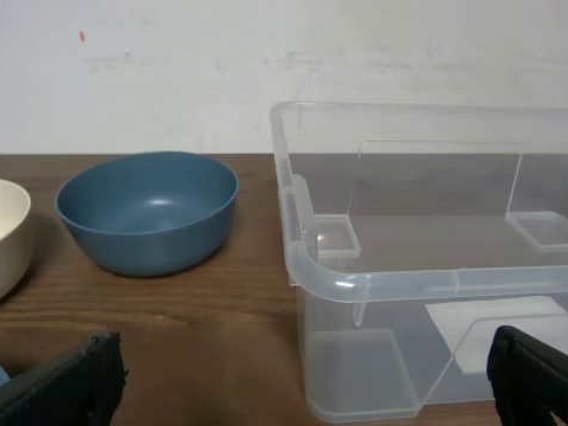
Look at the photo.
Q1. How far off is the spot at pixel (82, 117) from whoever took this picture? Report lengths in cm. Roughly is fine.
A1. The depth is 56 centimeters.

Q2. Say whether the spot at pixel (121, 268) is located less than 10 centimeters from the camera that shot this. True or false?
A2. False.

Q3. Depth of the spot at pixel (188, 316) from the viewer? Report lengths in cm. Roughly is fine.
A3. About 32 centimeters from the camera.

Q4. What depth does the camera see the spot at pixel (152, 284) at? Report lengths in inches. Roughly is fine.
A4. It's 14 inches away.

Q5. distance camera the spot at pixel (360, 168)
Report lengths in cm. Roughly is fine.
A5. I'd estimate 41 centimeters.

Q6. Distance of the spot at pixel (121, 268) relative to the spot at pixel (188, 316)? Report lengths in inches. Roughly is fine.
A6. ~3 inches

